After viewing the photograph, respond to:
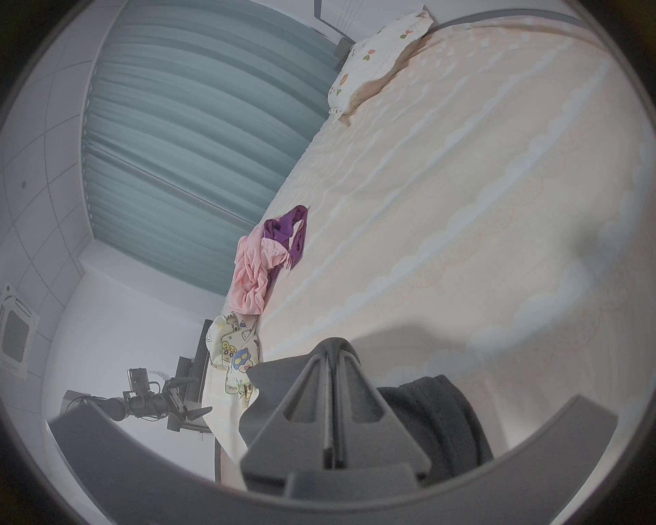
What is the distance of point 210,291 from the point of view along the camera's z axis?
8.288ft

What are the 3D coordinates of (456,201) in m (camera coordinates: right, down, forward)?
(0.097, -0.046, 0.111)

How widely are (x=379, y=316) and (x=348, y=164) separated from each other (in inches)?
11.11

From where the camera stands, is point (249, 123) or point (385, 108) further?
point (249, 123)

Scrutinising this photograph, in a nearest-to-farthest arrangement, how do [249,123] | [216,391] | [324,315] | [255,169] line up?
[324,315] → [216,391] → [249,123] → [255,169]

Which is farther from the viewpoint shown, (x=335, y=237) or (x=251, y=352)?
(x=251, y=352)

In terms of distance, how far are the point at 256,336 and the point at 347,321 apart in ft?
0.958

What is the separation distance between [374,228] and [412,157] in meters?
0.093

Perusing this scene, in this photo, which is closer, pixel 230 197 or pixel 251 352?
pixel 251 352

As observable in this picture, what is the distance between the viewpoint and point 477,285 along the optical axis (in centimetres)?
8.3

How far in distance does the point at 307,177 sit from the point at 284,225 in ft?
0.834

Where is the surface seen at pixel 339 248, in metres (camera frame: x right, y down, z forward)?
(0.015, -0.018, 0.225)

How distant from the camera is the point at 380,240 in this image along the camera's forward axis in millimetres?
168

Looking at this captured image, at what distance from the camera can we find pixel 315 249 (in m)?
0.281

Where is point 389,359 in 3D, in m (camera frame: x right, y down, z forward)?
(0.045, 0.069, 0.114)

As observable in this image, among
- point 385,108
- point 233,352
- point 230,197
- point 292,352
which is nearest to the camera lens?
point 292,352

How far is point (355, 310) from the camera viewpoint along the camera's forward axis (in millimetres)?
162

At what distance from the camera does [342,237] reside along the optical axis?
0.229 m

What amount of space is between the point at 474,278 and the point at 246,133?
163.0 cm

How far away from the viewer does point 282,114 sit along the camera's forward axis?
1.063 meters

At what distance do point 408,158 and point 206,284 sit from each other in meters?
3.000

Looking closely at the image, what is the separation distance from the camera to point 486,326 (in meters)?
0.071

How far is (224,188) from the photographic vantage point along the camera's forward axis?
4.695ft
